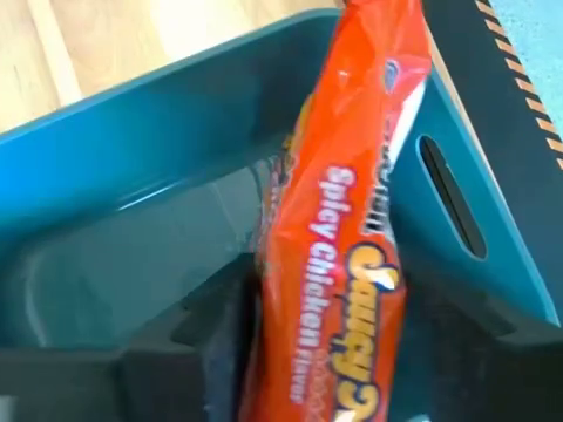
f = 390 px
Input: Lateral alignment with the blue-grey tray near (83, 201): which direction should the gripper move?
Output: left
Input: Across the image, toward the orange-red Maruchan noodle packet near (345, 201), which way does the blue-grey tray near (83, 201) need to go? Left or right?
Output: right
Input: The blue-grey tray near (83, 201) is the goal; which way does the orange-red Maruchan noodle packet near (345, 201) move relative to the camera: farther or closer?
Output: farther
